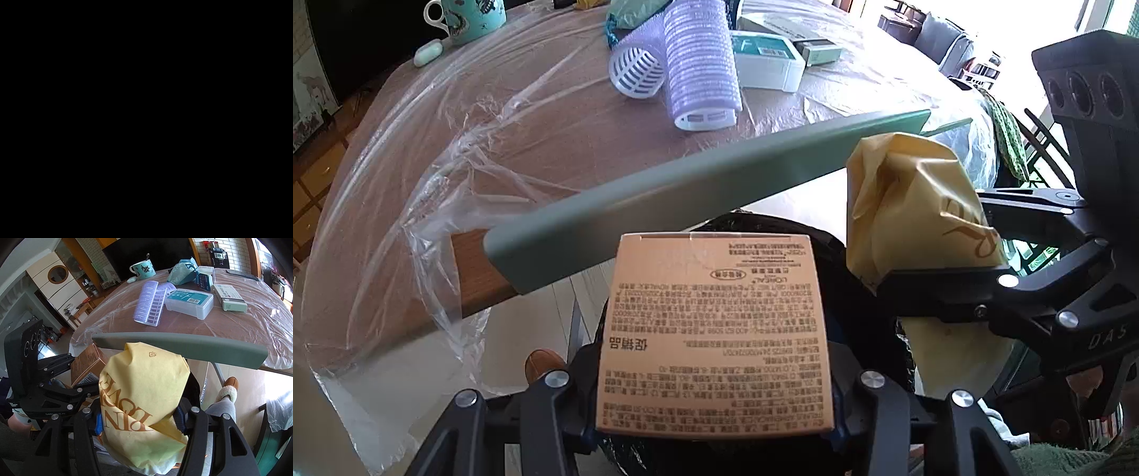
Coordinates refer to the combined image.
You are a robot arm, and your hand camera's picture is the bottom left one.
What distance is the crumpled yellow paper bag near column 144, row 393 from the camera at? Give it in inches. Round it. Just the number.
3
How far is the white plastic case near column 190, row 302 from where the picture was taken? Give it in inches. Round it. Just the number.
6
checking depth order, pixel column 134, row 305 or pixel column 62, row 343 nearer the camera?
pixel column 134, row 305
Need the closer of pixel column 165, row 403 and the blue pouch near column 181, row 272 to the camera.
pixel column 165, row 403
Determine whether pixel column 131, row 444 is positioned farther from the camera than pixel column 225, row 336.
no
